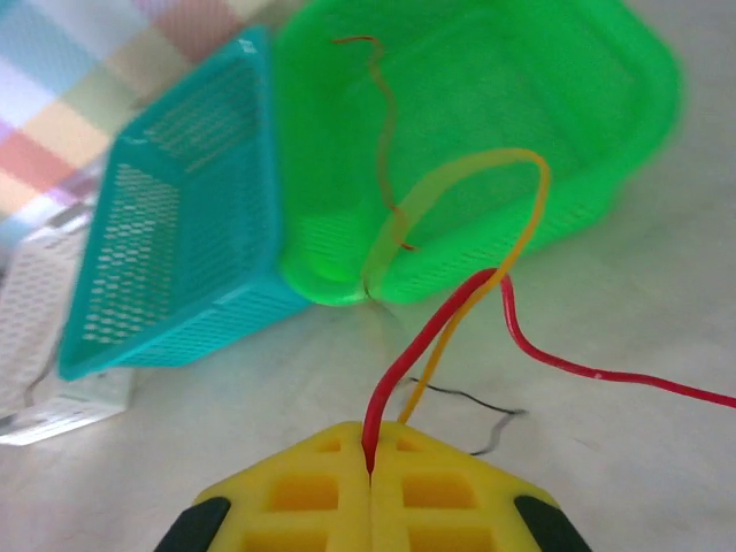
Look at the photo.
Determine whether the spot at (93, 383) is located at a distance greater than 40 in from the camera.
[1] Yes [2] No

2

Please tell me the depth of the spot at (408, 340) as seen from the camera.
[1] 7.7 in [2] 13.9 in

2

How far is the spot at (621, 373) from me, looking through this camera?
[1] 34.5 in [2] 19.2 in [3] 5.9 in [4] 10.7 in

4

distance the spot at (408, 340) and the spot at (464, 168)
[1] 6.0 in [2] 10.2 in

1

What's the camera-distance offset of the spot at (464, 168) beyond the spot at (631, 398)?
[1] 1.6 in [2] 3.3 in [3] 4.6 in [4] 2.3 in

3

Which is at less depth: the spot at (352, 66) or the spot at (480, 52)?
[1] the spot at (352, 66) [2] the spot at (480, 52)

2

Find the real distance, not the image one, between the spot at (621, 373) and the spot at (352, 66).
[1] 24.2 in [2] 11.4 in [3] 16.6 in

3

